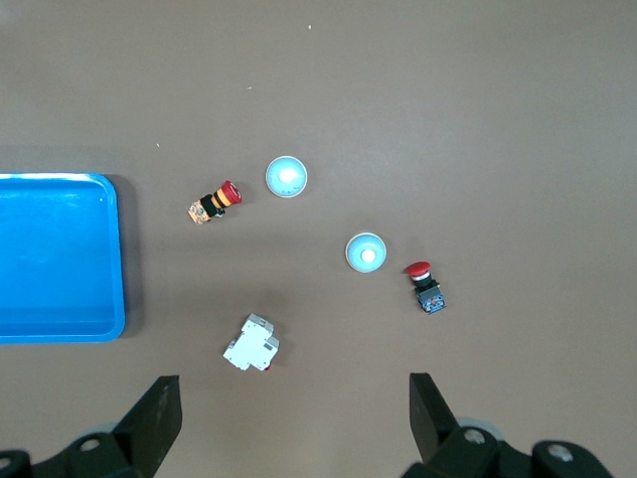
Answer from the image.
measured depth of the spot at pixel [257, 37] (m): 0.58
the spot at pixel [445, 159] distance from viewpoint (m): 0.61
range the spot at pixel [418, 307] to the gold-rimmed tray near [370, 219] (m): can't see any gold-rimmed tray
